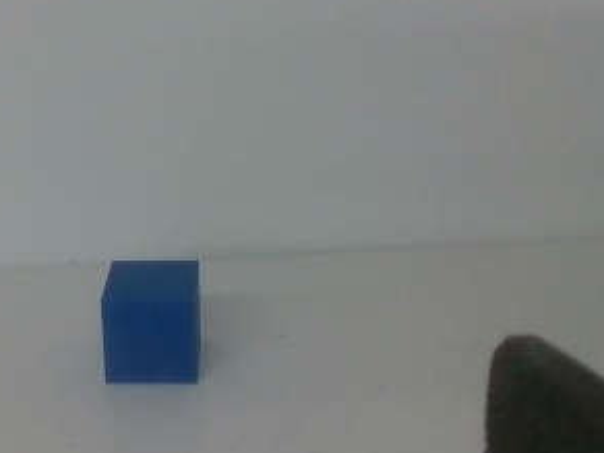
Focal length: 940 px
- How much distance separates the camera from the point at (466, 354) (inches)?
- 22.0 inches
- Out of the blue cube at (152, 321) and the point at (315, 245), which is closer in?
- the blue cube at (152, 321)
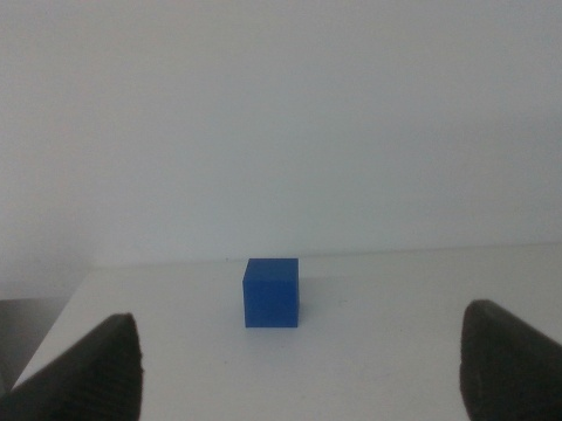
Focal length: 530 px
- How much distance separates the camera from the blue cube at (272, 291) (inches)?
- 19.7 inches
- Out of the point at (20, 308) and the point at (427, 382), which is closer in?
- the point at (427, 382)
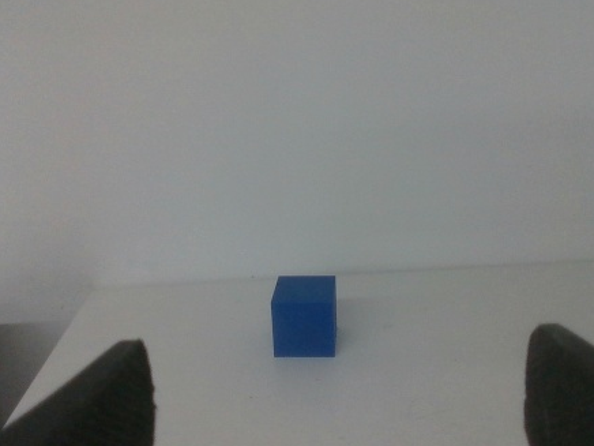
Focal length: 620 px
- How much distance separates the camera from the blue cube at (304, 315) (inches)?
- 19.7 inches
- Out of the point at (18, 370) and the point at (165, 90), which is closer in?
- the point at (165, 90)
